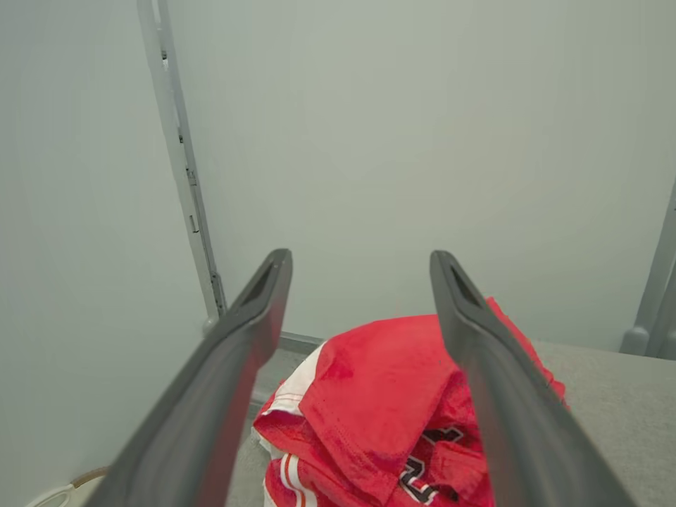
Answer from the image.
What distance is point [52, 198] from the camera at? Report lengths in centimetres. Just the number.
45
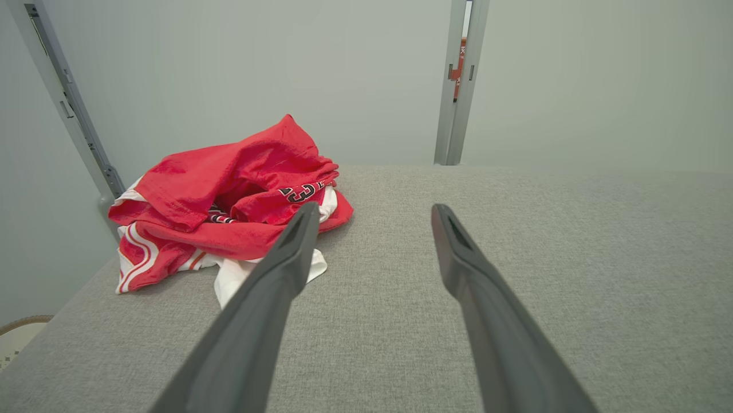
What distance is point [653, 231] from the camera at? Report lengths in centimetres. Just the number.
31
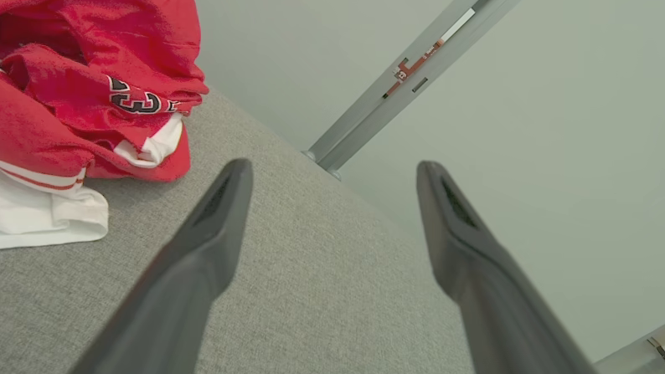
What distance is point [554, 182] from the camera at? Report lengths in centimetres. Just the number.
85
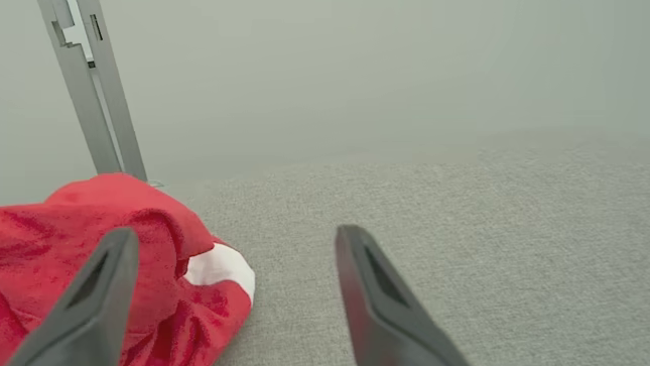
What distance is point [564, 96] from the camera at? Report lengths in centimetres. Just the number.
82
